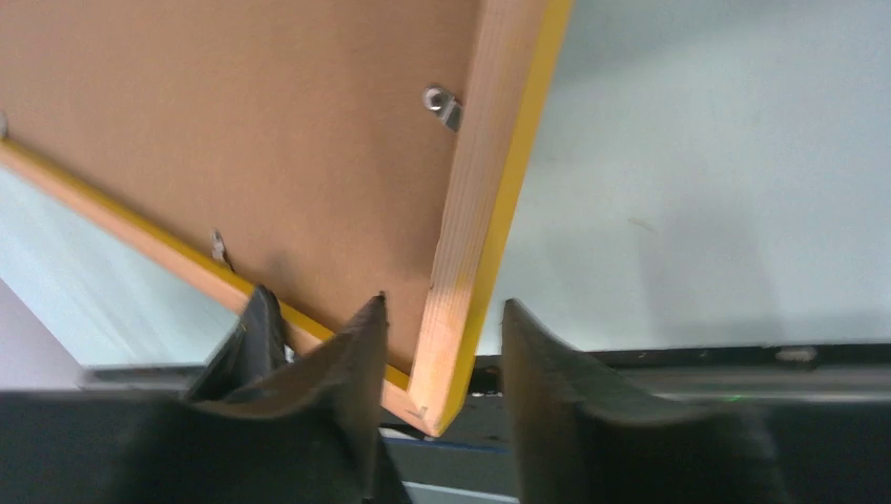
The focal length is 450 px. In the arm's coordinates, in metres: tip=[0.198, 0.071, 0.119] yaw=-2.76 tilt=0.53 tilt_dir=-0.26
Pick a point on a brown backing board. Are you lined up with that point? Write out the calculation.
Brown backing board: at (276, 84)
Spot straight below the gripper: (444, 303)
Offset right in the picture ≈ -0.104 m
Offset up in the picture ≈ 0.049 m
Picture right, in the arm's axes = (cos(yaw), sin(yaw)) = (cos(-2.76), sin(-2.76)) = (-0.928, -0.372)
Picture up, in the arm's axes = (-sin(yaw), cos(yaw)) = (0.372, -0.928)
Move = offset right * picture right + offset up * picture up = -0.104 * (-0.928, -0.372) + 0.049 * (0.372, -0.928) = (0.115, -0.007) m
New position = tip + move = (0.198, 0.071) + (0.115, -0.007) = (0.313, 0.064) m
Distance to move = sqrt(0.115^2 + (-0.007)^2) = 0.115 m
Lined up (within 0.02 m)? 0.115 >= 0.02, so no
